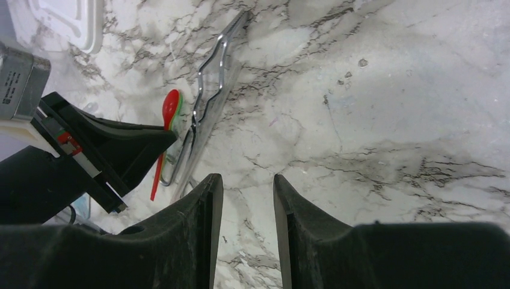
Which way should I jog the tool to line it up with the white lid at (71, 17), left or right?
left
